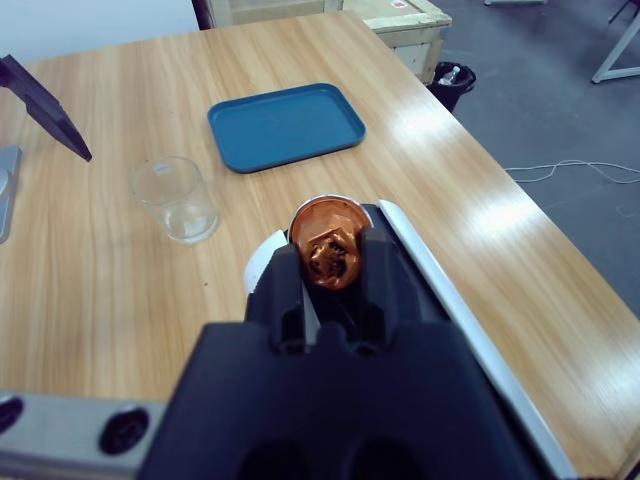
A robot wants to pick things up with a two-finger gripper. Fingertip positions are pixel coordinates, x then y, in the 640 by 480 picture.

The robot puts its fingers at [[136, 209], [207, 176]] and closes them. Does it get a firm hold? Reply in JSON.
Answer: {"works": true}

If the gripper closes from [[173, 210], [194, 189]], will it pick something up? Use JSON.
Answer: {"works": false, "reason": "too_narrow"}

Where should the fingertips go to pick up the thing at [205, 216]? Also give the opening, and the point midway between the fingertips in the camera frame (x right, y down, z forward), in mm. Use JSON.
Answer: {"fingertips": [[137, 212], [210, 179]], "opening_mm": 90, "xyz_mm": [-182, -70, 352]}

